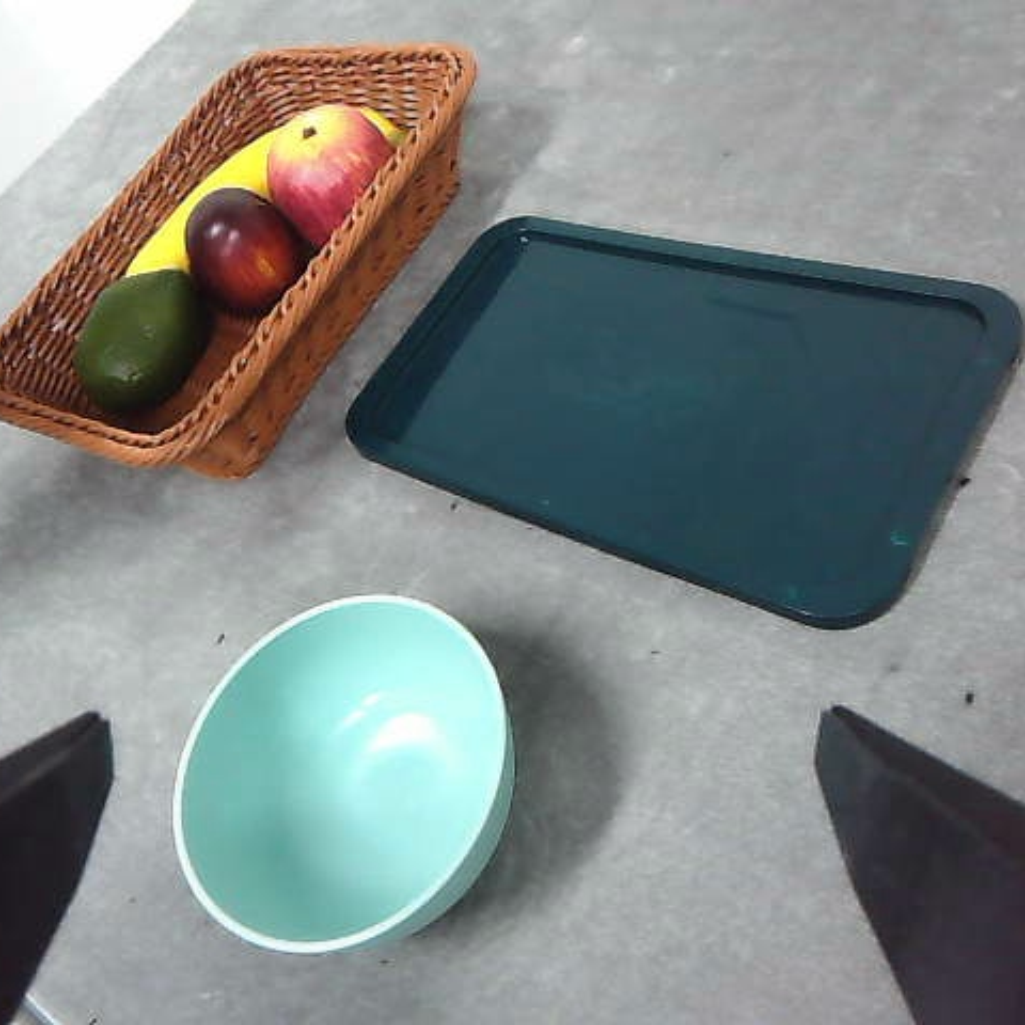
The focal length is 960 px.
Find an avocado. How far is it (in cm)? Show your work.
Position in the image: (139, 342)
Endpoints: (77, 373), (203, 310)
Span in pixels = sqrt((203 - 77)^2 + (373 - 310)^2) = 141 px
Actual span ≈ 7.4 cm
Depth = focal length * actual span / span in pixels = 960 * 7.4 / 141 = 50.4 cm
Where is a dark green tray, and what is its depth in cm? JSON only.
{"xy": [748, 426], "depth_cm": 39.5}
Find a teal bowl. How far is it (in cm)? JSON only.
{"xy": [344, 778], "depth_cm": 36.9}
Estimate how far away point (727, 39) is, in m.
0.549
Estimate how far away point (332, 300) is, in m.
0.469
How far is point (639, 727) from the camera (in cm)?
34.5
